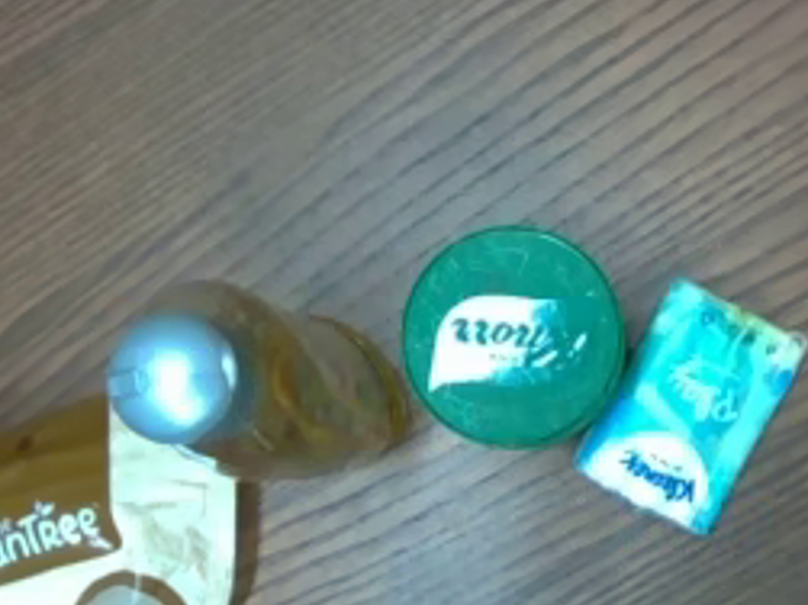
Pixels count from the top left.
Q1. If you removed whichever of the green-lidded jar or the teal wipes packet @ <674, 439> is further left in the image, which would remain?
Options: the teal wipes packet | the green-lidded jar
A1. the teal wipes packet

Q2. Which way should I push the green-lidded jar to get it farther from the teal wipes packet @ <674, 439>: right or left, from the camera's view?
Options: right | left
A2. left

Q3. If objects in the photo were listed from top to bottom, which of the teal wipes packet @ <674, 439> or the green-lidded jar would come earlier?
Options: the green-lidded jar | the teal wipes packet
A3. the green-lidded jar

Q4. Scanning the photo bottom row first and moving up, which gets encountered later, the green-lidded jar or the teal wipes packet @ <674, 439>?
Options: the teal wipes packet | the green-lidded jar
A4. the green-lidded jar

